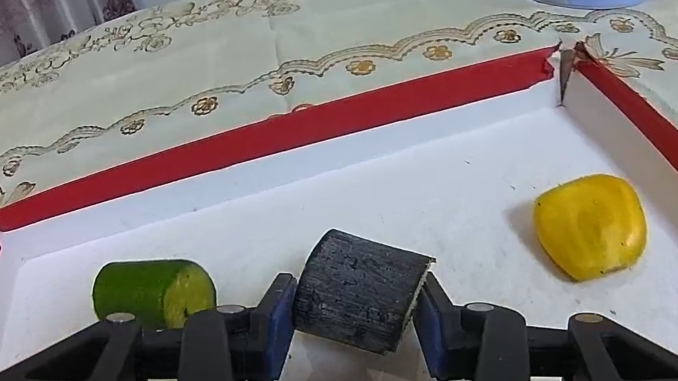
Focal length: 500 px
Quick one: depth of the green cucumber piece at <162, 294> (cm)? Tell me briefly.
15.6 centimeters.
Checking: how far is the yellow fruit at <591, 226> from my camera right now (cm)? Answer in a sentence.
It's 16.6 centimeters away.
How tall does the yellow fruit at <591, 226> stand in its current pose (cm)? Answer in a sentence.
It stands 2.9 centimeters high.
